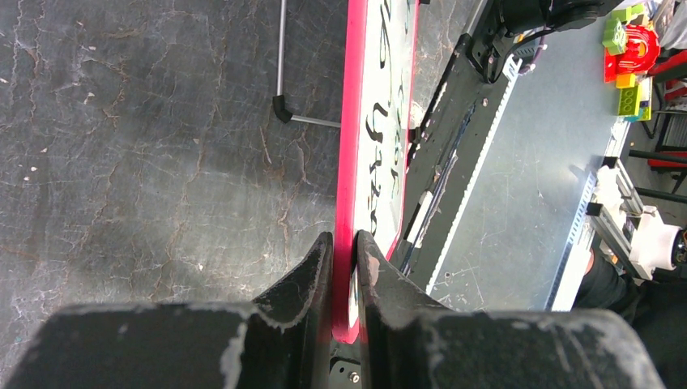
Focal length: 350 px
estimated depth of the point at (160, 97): 0.27 m
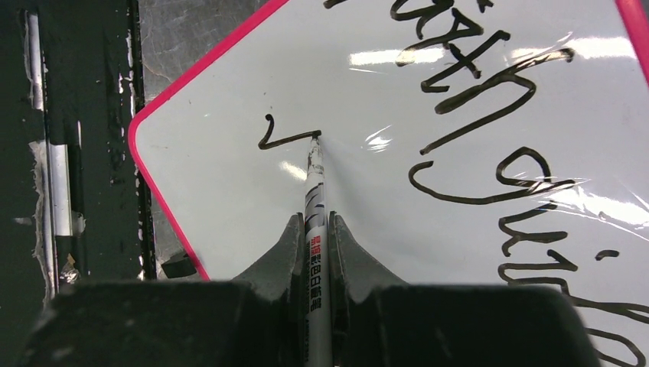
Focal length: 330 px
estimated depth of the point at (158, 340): 0.03 m
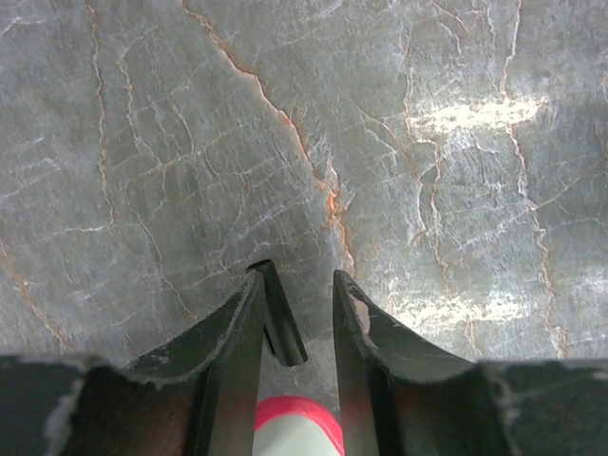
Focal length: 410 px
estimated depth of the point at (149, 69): 0.15 m
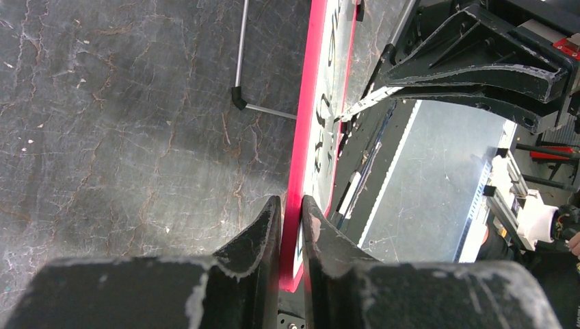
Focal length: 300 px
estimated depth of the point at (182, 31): 0.29 m
